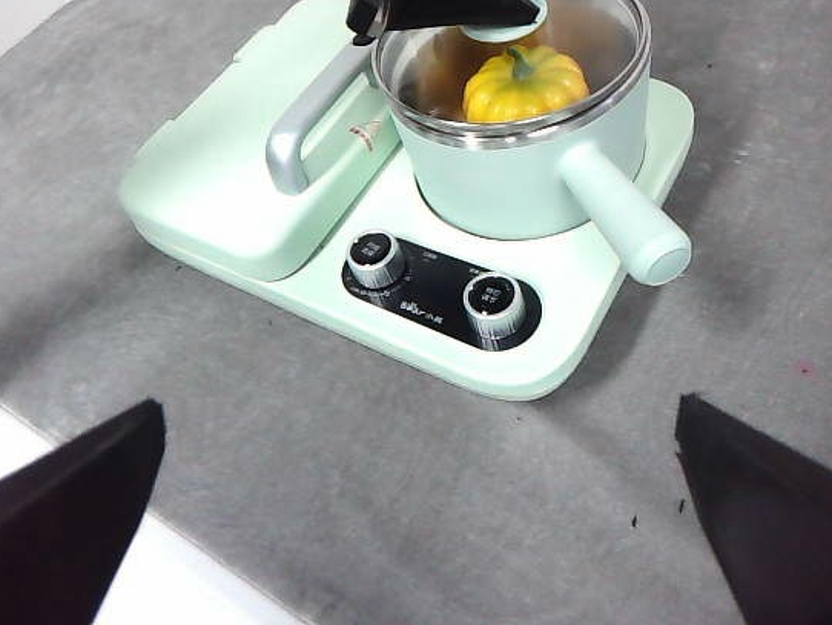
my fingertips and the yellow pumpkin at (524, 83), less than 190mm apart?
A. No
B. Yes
A
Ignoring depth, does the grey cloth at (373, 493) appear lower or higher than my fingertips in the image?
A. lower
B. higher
A
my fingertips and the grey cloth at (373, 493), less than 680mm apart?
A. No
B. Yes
B
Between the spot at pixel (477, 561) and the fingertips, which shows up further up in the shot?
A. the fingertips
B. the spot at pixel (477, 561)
A
